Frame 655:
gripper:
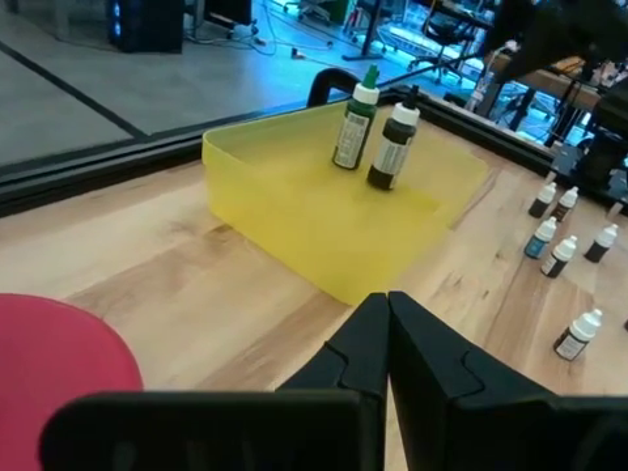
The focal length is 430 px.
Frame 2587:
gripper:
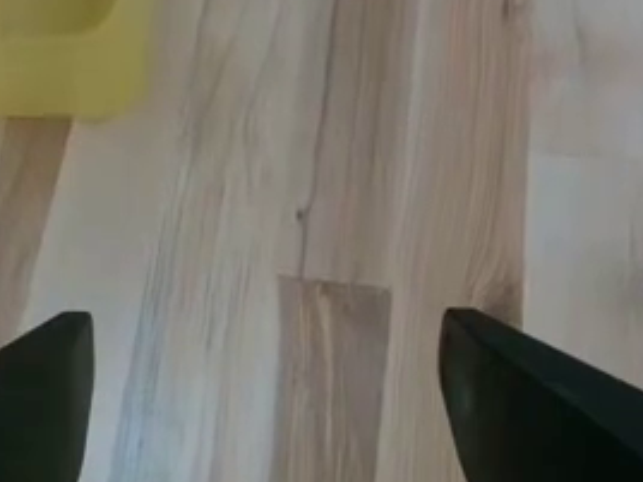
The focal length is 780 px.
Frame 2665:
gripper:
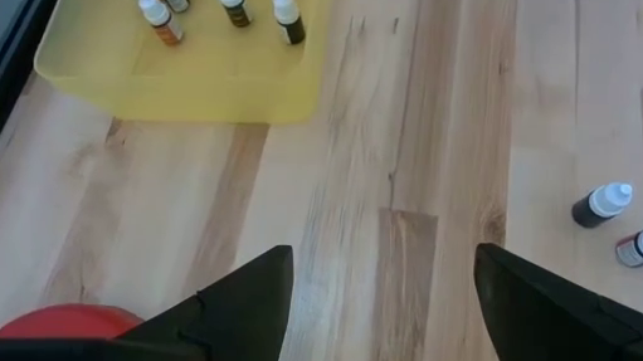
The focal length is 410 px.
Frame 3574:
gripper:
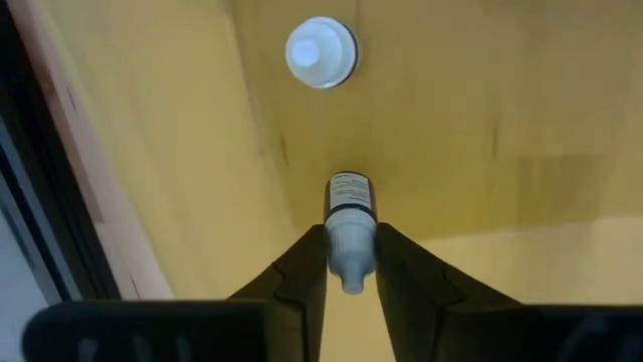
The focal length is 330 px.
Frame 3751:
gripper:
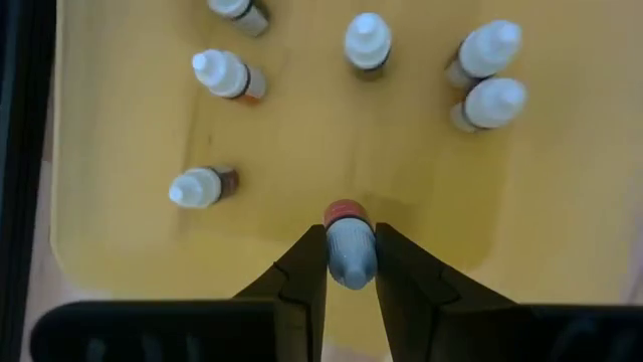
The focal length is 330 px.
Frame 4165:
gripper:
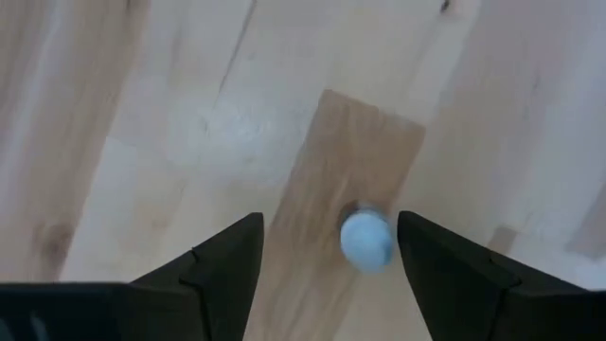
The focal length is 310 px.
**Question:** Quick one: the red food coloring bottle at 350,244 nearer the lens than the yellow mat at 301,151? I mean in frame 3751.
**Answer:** yes

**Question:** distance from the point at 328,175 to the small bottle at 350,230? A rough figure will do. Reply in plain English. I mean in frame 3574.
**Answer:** Straight-line distance, the point at 328,175 to the small bottle at 350,230: 4 centimeters.

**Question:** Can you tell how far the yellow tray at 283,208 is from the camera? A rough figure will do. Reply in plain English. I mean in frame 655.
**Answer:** From the lens, the yellow tray at 283,208 is about 32 centimeters away.

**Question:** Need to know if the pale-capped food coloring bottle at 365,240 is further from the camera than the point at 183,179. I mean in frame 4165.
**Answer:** no

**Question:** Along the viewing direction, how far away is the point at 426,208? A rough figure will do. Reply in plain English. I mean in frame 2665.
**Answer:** The range from the camera to the point at 426,208 is 27 centimeters.

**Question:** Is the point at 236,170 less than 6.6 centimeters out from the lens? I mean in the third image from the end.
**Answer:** no

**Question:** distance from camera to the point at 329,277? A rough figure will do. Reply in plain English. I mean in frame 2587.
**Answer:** From where the picture was taken, the point at 329,277 is about 28 centimeters away.

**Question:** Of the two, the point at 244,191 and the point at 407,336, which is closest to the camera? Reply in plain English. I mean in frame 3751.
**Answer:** Looking at the point at 244,191 and the point at 407,336, the camera sits closer to the point at 407,336.

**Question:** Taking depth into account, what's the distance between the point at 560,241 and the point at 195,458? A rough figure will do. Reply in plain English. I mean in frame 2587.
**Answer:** The distance of the point at 560,241 from the point at 195,458 is about 15 centimeters.

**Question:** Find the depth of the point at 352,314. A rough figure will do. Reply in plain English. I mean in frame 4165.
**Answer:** Along the camera's viewing axis, the point at 352,314 is 14 centimeters out.

